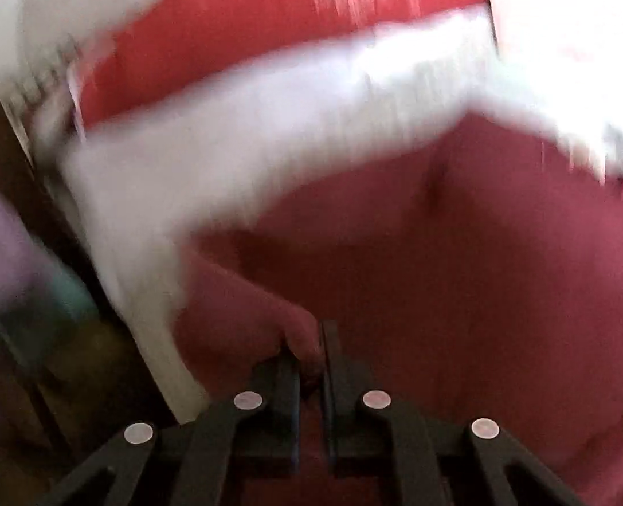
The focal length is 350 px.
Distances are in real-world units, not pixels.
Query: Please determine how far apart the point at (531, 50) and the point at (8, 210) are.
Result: Roughly 750 millimetres in a straight line.
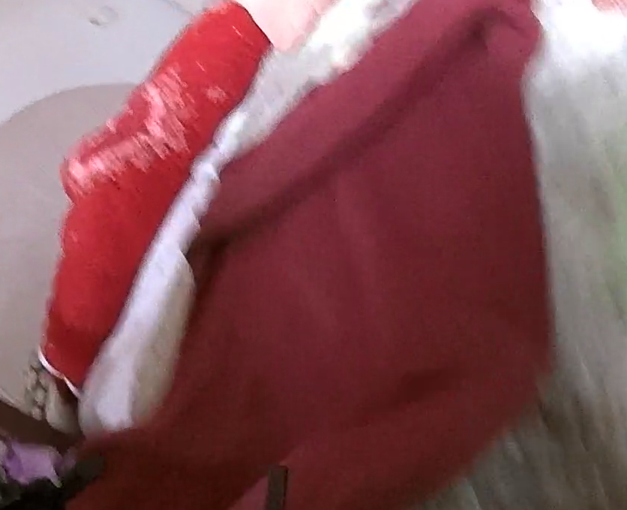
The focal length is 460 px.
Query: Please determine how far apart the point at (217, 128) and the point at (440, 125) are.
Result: Roughly 646 millimetres in a straight line.
